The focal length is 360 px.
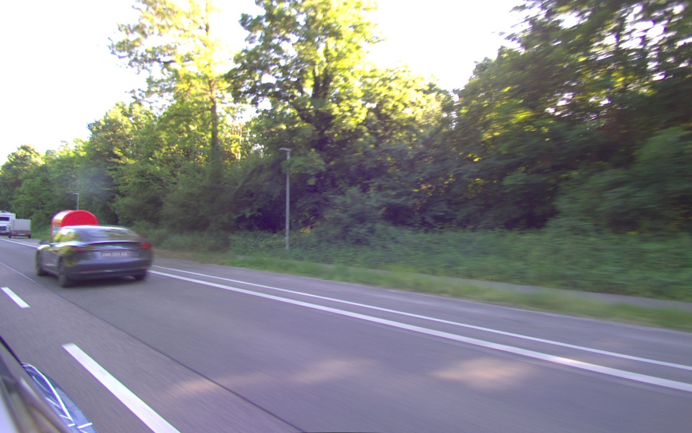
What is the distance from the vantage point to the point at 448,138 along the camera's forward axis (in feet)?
62.1

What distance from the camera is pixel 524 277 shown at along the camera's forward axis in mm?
10547

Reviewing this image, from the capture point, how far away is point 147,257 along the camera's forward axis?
748cm

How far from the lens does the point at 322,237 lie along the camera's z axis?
692 inches

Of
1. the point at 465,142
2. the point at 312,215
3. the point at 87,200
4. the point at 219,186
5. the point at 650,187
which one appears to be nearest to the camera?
the point at 650,187

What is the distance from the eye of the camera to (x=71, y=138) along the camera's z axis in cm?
7372

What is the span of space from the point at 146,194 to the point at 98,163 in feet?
48.0

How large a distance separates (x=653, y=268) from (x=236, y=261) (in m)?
13.7

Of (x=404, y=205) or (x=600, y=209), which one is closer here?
(x=600, y=209)

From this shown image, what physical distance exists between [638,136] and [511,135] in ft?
14.0

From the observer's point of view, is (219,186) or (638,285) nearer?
(638,285)

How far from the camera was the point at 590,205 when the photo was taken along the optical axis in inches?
457

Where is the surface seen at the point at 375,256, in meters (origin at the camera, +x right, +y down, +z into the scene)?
(1.36, 1.59, 14.26)

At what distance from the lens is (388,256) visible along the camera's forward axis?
1385 centimetres

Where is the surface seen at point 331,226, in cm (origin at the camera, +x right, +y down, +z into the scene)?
(-45, 52, 1779)

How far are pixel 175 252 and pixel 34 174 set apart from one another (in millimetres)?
84312

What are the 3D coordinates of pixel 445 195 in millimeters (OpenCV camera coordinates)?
(5331, -986, 18247)

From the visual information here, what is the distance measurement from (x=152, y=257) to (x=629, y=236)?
12795 mm

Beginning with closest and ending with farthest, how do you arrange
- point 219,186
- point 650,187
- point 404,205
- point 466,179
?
point 650,187
point 466,179
point 404,205
point 219,186

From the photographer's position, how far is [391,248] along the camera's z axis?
47.8 ft

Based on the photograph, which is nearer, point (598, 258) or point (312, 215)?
point (598, 258)

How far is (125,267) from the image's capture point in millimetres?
7213

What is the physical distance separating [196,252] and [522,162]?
13.7m
